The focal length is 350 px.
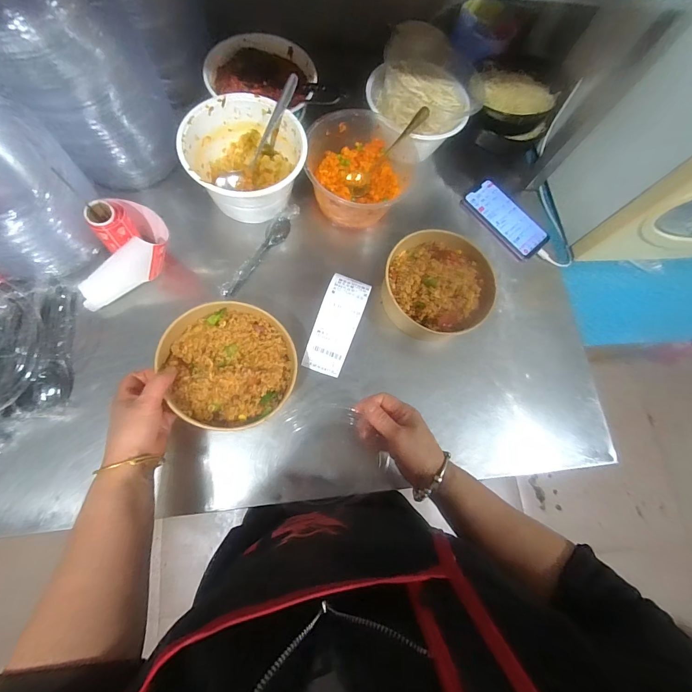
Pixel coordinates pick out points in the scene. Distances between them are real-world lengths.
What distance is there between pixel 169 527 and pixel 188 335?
3.174ft

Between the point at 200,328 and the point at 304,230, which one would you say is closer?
the point at 200,328

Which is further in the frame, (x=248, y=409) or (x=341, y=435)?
(x=341, y=435)

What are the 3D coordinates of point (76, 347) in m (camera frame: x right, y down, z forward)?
(-0.362, 0.002, 0.462)

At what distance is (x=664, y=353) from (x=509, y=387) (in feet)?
3.51

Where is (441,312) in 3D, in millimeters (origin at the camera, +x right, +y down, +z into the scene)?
(135, -47, 499)

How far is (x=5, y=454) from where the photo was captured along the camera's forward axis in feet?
1.37

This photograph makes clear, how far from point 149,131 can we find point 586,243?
2.296 feet

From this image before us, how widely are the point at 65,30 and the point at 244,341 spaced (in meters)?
0.37

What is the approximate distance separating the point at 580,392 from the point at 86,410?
69.9cm

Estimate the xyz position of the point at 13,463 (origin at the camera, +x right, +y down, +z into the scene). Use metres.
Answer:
(-0.403, 0.142, 0.419)

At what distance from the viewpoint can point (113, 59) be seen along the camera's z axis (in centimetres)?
39.4

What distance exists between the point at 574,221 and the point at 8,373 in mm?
910

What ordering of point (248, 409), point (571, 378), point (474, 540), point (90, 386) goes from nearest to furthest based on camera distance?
point (474, 540) < point (248, 409) < point (90, 386) < point (571, 378)

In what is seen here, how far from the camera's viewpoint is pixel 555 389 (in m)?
0.54

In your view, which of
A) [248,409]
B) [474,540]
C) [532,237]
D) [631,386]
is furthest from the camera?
[631,386]

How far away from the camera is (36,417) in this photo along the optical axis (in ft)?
1.38

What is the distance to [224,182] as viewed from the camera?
53.3cm

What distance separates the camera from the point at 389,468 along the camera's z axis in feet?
1.46

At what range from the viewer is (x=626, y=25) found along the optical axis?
476 mm

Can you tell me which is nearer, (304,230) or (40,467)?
(40,467)

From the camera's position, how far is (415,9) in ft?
2.13

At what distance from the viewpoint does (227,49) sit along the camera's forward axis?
552 millimetres
